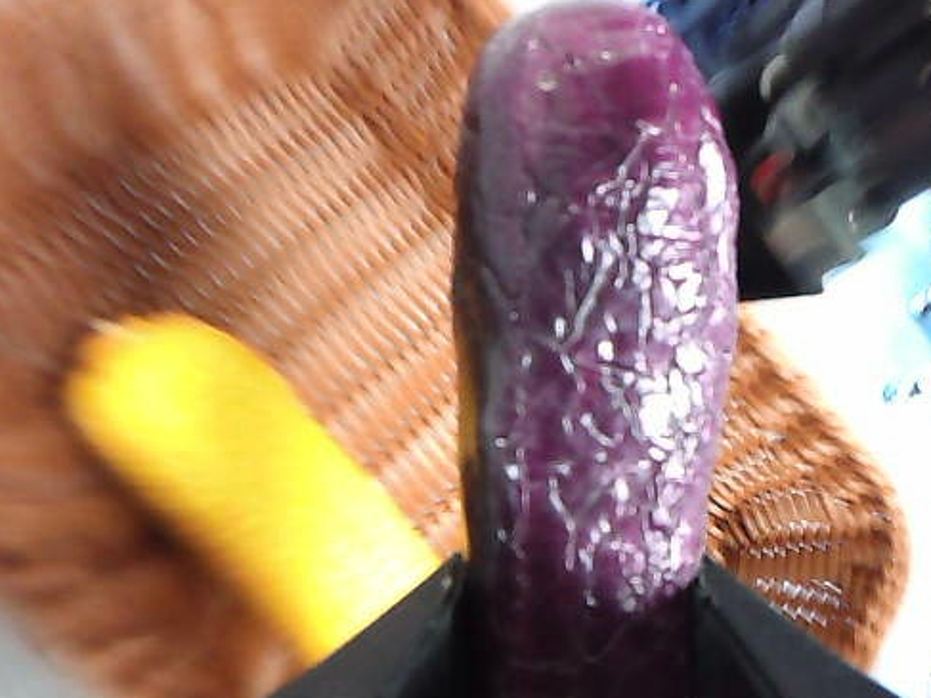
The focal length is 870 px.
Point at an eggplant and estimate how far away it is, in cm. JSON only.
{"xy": [599, 389], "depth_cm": 10.1}
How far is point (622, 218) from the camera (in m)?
0.096
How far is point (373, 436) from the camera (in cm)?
27.4
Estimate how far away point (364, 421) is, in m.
0.273
